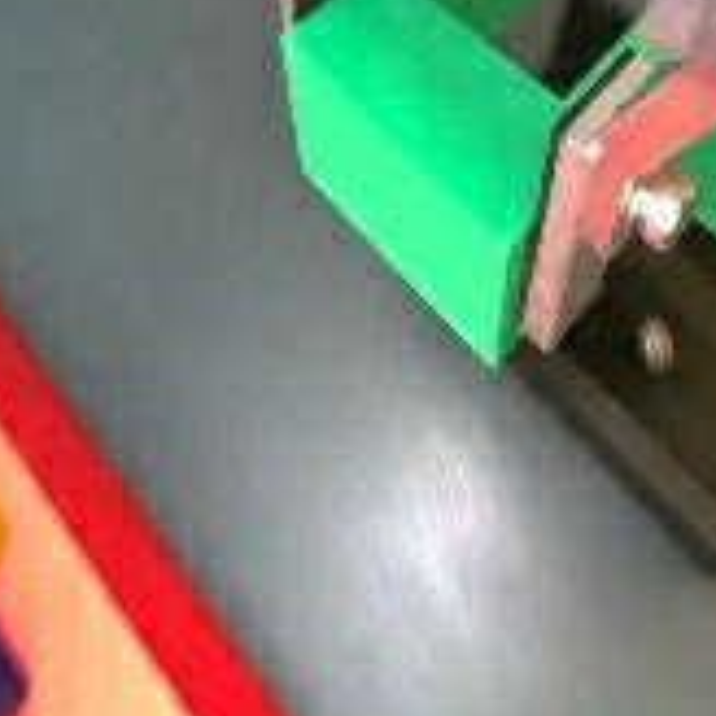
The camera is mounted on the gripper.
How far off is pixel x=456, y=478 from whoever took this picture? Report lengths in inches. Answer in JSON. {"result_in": 9.4}
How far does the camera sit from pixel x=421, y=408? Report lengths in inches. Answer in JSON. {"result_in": 9.6}
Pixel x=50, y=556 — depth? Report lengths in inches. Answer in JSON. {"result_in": 8.4}
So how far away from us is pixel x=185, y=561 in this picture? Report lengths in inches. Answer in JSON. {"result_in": 10.2}
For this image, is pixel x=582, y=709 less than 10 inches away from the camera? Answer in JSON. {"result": true}
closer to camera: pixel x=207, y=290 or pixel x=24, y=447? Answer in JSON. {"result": "pixel x=24, y=447"}
